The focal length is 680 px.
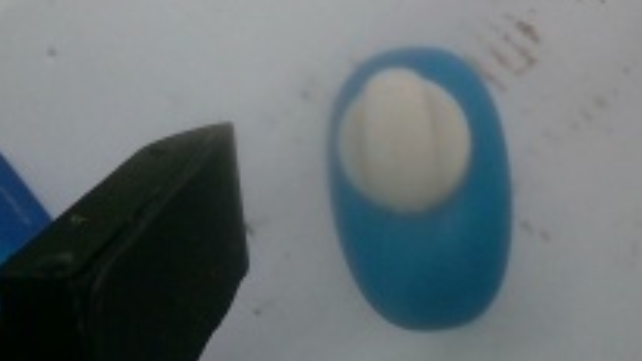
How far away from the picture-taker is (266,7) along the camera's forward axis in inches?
15.11

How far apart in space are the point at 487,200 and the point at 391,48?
0.662ft

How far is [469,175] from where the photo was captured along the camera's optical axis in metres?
0.168

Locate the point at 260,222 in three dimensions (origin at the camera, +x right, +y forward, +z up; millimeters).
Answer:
(-30, 370, -21)

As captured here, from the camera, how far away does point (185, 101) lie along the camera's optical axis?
1.273 ft

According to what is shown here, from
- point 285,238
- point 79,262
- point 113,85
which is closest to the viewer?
point 79,262

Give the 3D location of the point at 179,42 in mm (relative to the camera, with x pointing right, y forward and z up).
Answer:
(-77, 393, 78)

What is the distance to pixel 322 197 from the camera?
36.4cm

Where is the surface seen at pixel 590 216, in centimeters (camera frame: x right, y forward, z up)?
(13.7, 33.1, -1.9)

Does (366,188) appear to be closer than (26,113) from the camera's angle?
Yes

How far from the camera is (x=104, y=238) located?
0.075m

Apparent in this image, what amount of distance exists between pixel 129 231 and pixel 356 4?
31.4 centimetres

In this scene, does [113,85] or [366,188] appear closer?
[366,188]

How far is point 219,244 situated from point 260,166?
27.7 centimetres

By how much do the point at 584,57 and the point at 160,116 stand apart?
232 millimetres

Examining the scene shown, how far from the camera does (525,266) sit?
1.105ft

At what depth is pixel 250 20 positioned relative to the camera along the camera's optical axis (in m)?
0.385

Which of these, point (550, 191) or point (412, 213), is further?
point (550, 191)

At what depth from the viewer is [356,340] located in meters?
0.353

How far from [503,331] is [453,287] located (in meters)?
0.166

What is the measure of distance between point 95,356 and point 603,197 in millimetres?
308

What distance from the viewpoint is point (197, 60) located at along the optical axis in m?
0.389

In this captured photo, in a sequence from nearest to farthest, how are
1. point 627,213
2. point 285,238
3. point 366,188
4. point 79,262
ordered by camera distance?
1. point 79,262
2. point 366,188
3. point 627,213
4. point 285,238
